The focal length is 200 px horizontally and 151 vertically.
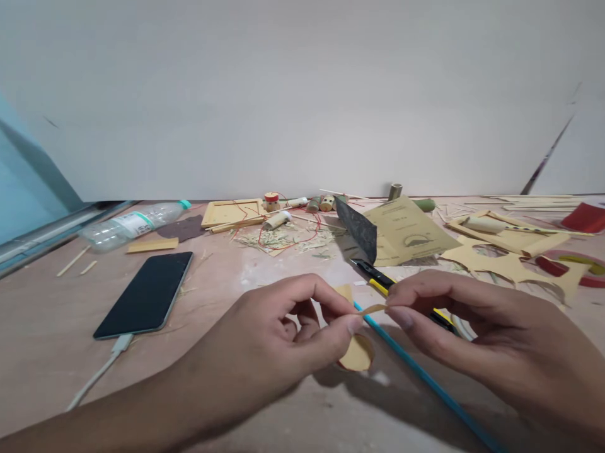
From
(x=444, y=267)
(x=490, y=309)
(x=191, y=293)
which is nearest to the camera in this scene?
(x=490, y=309)

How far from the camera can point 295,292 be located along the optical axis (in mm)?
140

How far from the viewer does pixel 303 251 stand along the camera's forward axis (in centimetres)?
35.5

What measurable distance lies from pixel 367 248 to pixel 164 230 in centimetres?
43.3

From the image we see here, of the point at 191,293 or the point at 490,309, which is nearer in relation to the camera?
the point at 490,309

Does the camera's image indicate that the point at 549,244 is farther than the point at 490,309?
Yes

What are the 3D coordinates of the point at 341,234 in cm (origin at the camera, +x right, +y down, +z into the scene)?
(7.7, 2.0, 40.0)

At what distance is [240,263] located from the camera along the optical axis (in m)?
0.34

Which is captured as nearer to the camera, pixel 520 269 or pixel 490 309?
pixel 490 309

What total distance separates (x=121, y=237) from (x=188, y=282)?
0.755 feet

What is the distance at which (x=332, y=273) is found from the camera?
1.003 feet

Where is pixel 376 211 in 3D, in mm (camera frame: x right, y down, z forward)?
(163, -45, 440)

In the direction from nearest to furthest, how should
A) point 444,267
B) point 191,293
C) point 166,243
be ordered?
point 191,293 → point 444,267 → point 166,243

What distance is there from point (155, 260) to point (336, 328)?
1.109 ft

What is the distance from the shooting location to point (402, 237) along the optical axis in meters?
0.36

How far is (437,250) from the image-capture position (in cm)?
30.2

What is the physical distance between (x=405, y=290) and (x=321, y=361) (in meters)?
0.08

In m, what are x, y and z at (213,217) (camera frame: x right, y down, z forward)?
(-0.207, -0.029, 0.458)

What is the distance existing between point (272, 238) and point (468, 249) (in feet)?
1.12

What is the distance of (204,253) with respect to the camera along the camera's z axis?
1.197ft

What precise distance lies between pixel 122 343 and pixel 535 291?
1.685 ft

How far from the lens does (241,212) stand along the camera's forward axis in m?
0.48

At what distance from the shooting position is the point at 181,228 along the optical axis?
0.45 metres
